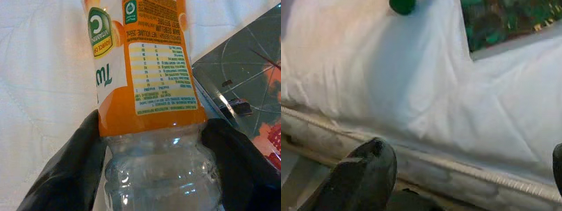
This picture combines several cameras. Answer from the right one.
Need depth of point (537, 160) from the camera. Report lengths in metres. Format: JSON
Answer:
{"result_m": 0.243}
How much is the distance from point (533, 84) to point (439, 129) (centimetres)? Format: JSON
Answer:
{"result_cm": 10.6}
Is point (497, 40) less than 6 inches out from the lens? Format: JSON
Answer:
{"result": false}
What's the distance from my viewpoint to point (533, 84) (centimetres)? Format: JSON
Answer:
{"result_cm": 24.4}
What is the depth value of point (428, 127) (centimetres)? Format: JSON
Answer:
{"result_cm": 30.5}
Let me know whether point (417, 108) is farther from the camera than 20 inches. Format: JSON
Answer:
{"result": false}
